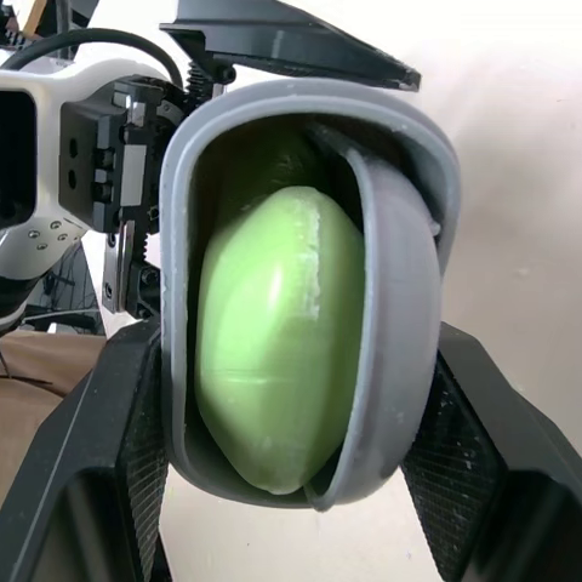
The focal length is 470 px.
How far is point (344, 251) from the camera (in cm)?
6.0
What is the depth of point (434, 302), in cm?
6.0
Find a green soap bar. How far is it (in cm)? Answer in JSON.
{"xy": [283, 275], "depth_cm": 5.9}
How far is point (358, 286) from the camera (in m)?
0.061
